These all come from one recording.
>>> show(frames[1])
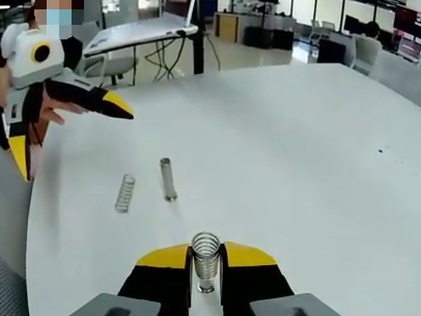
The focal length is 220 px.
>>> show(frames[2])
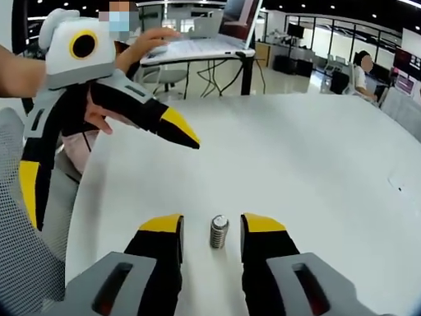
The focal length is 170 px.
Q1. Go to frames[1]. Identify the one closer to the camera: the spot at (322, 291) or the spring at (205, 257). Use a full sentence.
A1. Measured from the camera, the closer of the spot at (322, 291) and the spring at (205, 257) is the spring at (205, 257).

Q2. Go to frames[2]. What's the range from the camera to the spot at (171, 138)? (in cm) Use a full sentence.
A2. The spot at (171, 138) appears at a camera distance of 17.0 centimeters.

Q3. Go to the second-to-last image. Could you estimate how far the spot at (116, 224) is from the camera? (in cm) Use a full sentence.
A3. In camera coordinates, the spot at (116, 224) has a depth of 22.5 centimeters.

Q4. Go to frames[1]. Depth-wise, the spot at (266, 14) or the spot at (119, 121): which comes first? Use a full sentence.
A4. Between the spot at (119, 121) and the spot at (266, 14), the nearer to the camera turns out to be the spot at (119, 121).

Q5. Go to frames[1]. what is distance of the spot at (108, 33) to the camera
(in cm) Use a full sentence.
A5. The camera is separated from the spot at (108, 33) by 51.2 centimeters.

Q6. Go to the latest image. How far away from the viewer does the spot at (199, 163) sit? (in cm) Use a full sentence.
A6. The distance between the lens and the spot at (199, 163) is 28.0 centimeters.

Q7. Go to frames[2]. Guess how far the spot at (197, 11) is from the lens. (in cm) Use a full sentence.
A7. Looking through the camera, the spot at (197, 11) is about 390.1 centimeters away.

